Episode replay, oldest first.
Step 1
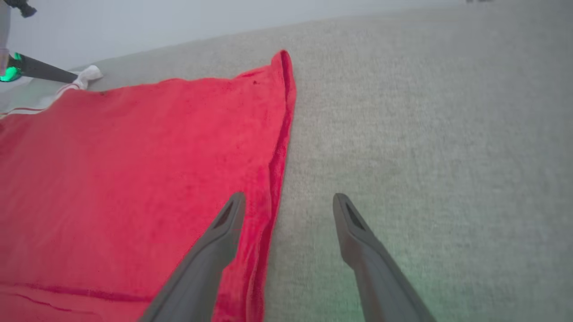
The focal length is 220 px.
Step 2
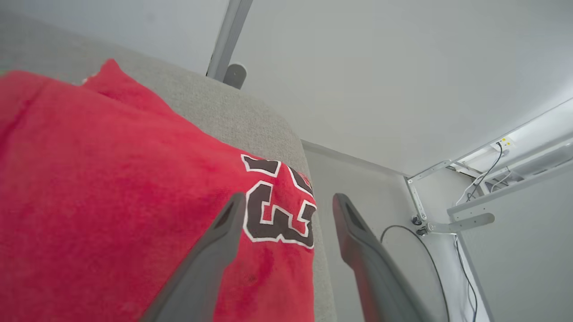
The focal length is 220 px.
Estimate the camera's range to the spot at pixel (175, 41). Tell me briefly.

The camera is 14.2 inches from the spot at pixel (175, 41).

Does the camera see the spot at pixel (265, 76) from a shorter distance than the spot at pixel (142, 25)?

Nope

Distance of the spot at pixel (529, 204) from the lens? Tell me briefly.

24.7 inches from the camera.

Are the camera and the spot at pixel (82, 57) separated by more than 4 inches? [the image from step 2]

Yep

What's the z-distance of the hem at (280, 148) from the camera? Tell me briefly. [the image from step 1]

Roughly 6.1 inches.

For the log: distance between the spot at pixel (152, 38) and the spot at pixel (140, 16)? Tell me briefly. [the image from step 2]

They're about 1.4 inches apart.

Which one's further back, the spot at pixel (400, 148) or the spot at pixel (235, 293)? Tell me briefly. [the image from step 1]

I think the spot at pixel (400, 148).

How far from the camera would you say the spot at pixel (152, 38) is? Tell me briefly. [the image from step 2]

13.7 inches or so.

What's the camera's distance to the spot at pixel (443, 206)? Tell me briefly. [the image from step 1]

Around 4.7 inches.

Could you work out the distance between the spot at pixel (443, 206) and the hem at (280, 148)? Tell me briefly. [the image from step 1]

Just about 4.1 inches.

